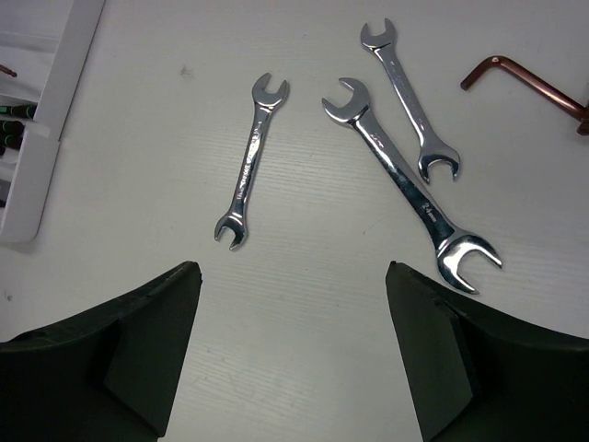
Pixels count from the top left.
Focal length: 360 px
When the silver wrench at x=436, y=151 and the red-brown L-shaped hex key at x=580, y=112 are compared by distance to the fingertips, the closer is the silver wrench.
